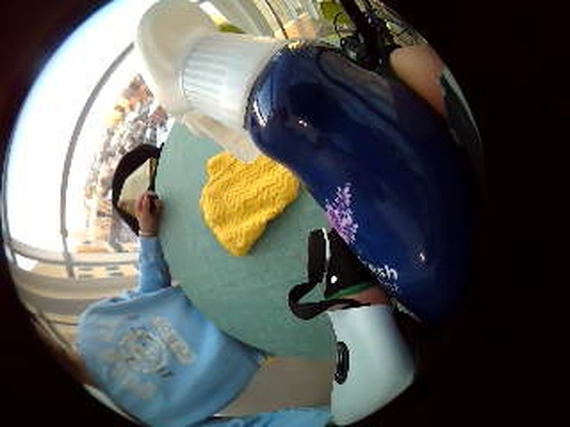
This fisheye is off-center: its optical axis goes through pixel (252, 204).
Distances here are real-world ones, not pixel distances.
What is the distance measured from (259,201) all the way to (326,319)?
0.763 feet

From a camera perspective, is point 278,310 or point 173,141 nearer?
point 278,310

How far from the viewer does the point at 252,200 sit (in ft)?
0.77

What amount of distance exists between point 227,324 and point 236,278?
12.7 centimetres

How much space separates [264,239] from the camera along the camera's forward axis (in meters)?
0.23

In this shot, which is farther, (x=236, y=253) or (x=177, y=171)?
(x=177, y=171)

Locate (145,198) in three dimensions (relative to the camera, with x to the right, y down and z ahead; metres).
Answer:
(-0.297, -0.017, 0.320)

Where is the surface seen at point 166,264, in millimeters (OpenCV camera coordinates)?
(-291, 203, 394)

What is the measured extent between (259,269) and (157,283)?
1.261ft

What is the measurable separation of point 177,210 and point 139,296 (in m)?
0.29

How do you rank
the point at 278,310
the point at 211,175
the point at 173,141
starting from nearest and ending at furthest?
the point at 278,310, the point at 211,175, the point at 173,141

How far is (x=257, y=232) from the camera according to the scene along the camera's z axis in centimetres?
22.4

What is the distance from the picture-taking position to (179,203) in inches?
13.54

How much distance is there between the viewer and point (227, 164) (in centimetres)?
27.7

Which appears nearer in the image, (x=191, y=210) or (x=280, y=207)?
(x=280, y=207)

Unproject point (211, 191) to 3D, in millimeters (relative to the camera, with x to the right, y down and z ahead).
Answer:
(-82, -26, 265)

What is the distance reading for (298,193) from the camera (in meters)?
0.22

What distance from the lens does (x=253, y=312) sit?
21.9 cm

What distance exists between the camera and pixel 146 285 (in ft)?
1.12

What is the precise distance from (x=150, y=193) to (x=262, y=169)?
0.33 m

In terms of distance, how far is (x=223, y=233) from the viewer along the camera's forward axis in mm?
241

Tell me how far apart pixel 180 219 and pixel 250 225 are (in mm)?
212

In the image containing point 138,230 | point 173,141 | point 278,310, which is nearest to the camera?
point 278,310
